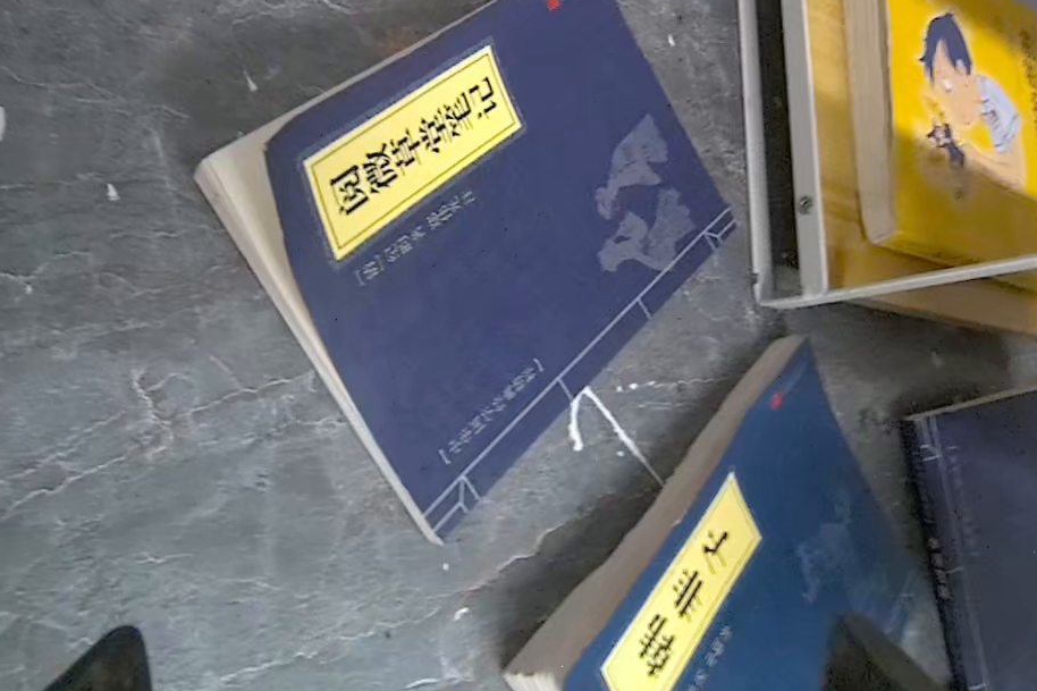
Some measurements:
1. If my eyes are on the blue book @ (x=472, y=215) and I'm where the camera is, should I glance left or right to spot the yellow cartoon-cover book @ (x=979, y=125)?
right
2. In the camera's view, should the gripper head left or right to get from the blue book @ (x=472, y=215) to the yellow cartoon-cover book @ (x=979, y=125)?
right
